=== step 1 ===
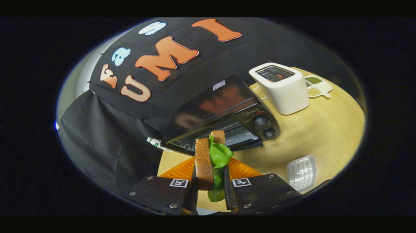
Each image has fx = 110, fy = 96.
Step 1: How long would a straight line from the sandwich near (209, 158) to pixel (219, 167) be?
I get 0.6in.
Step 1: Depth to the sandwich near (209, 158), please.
The sandwich near (209, 158) sits about 4.4in away.
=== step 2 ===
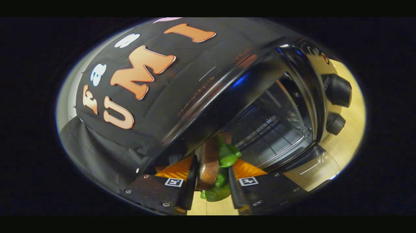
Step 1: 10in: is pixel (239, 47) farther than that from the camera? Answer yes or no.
yes
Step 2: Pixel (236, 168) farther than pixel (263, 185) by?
Just about 1.6in.
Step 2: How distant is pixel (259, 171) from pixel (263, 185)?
roughly 1.2in
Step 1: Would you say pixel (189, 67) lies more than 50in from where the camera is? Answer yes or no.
no
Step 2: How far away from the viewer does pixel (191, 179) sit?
It's about 3.5in away.
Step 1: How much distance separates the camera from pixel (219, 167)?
4.2in or so.
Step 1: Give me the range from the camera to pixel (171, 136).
Its depth is about 12.1in.
